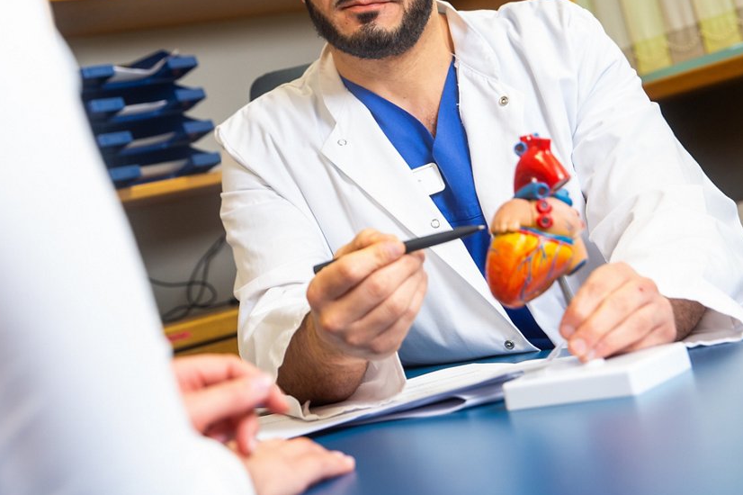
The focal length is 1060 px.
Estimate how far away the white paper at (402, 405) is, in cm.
108.2
